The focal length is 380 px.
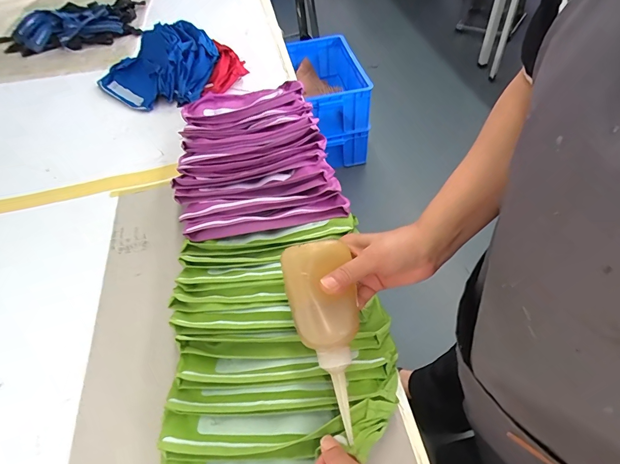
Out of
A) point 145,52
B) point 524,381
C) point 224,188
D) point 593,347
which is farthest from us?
point 145,52

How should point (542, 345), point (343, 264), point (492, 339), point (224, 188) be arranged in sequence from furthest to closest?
1. point (224, 188)
2. point (343, 264)
3. point (492, 339)
4. point (542, 345)

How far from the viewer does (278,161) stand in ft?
2.026

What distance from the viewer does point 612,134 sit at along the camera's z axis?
161 millimetres

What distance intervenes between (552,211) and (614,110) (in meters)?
0.054

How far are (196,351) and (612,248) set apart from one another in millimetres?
400

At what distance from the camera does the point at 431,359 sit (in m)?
1.098

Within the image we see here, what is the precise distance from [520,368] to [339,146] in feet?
4.991

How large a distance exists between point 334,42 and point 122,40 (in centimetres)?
112.1

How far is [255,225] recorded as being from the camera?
530mm

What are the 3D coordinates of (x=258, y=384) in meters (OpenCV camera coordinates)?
(-0.055, 0.165, 0.406)

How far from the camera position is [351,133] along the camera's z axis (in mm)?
1680

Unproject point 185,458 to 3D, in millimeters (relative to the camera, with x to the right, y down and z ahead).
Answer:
(-129, 235, 388)

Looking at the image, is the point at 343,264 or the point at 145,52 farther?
the point at 145,52

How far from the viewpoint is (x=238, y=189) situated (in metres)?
0.581

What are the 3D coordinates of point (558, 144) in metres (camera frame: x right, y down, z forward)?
(0.125, -0.044, 0.189)

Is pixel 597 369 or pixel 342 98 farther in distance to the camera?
pixel 342 98

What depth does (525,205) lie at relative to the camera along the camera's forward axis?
0.225 metres

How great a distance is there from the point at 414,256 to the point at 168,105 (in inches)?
28.69

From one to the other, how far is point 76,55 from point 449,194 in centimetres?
120.3

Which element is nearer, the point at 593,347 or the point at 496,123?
the point at 593,347

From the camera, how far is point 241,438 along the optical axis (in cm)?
38.8

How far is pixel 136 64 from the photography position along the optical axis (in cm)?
95.3
